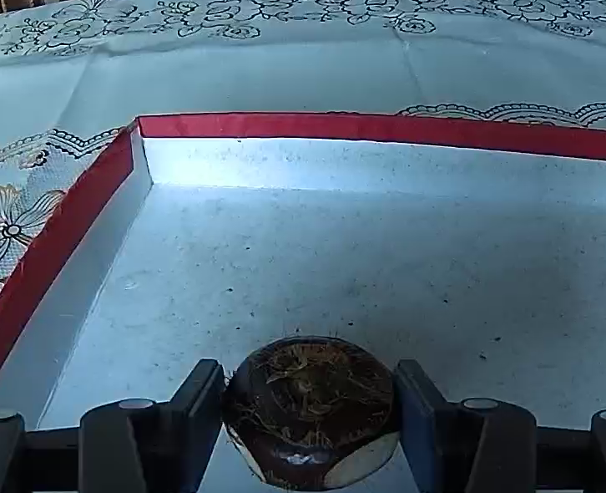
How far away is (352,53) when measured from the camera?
374mm

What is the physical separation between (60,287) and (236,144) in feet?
0.312

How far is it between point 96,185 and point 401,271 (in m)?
0.120

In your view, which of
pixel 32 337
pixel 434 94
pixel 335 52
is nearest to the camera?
pixel 32 337

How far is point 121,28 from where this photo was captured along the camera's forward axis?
1.449ft

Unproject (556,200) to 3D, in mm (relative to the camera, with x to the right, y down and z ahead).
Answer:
(108, -19, 252)

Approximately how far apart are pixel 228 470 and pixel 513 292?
0.118 metres

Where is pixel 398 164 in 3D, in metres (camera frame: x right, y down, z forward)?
(0.039, -0.034, 0.256)

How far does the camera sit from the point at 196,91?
0.346m

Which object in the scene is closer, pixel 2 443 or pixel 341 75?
pixel 2 443

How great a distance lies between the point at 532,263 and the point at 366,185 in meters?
0.077

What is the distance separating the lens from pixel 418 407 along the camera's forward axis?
114 mm

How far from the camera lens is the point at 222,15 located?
0.442 meters

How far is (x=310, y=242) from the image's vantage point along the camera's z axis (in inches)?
9.58

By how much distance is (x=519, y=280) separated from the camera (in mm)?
222

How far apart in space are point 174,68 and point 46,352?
0.743 ft

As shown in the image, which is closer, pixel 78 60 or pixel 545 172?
pixel 545 172

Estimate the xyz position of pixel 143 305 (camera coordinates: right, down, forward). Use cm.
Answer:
(-5.8, 2.2, 22.2)

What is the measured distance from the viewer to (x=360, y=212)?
0.834 feet

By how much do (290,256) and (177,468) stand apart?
0.138 meters

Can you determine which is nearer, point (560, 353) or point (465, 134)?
point (560, 353)

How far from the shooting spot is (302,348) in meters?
0.148

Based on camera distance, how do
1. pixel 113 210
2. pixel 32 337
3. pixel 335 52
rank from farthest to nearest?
pixel 335 52 > pixel 113 210 > pixel 32 337
